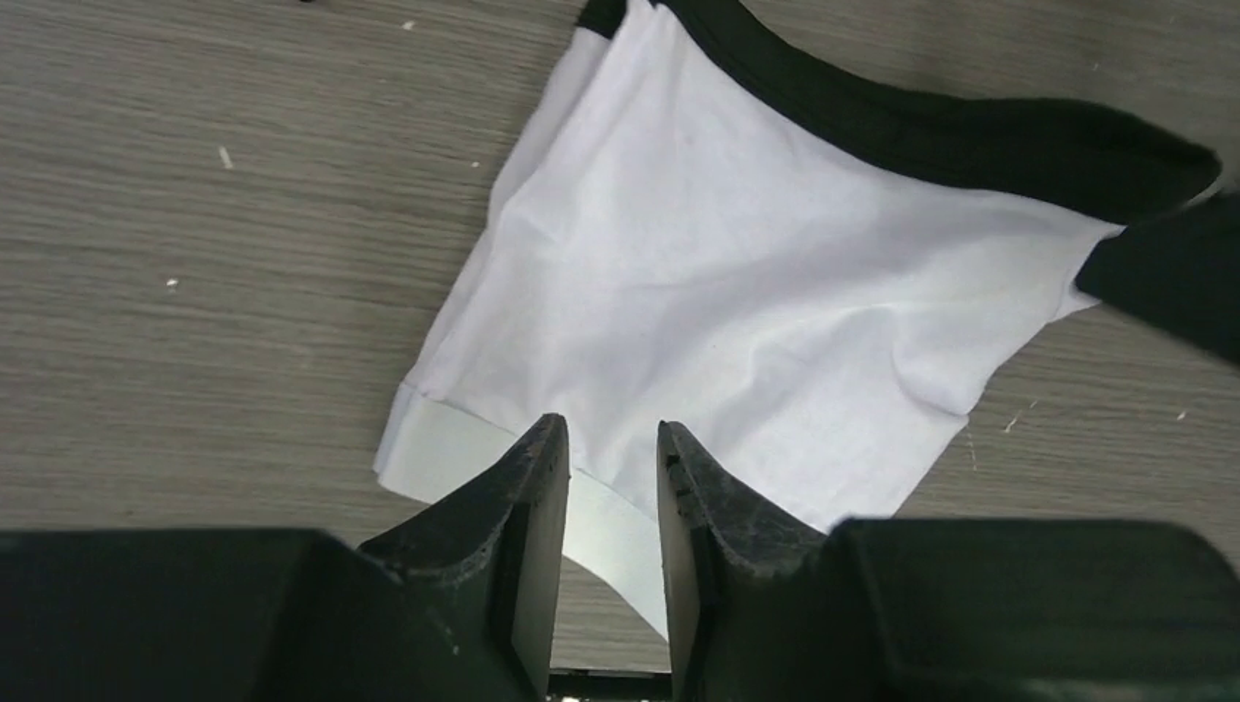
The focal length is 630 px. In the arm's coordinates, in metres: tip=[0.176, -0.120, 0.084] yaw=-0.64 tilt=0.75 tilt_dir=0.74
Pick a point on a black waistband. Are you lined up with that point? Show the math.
Black waistband: at (1074, 154)
Going straight down, the gripper lands at: (579, 381)
Offset right in the image: about 0.170 m
Offset up in the image: about 0.077 m
Image right, in the arm's axes = (cos(yaw), sin(yaw)) = (cos(-0.64), sin(-0.64)) = (0.802, -0.597)
Image up, in the arm's axes = (-sin(yaw), cos(yaw)) = (0.597, 0.802)
Move = offset right * image right + offset up * image up = 0.170 * (0.802, -0.597) + 0.077 * (0.597, 0.802) = (0.182, -0.040) m
New position = tip + move = (0.176, -0.120) + (0.182, -0.040) = (0.358, -0.160) m
Length of the move = sqrt(0.182^2 + (-0.040)^2) = 0.186 m
Lined up (within 0.02 m)? 0.186 >= 0.02, so no
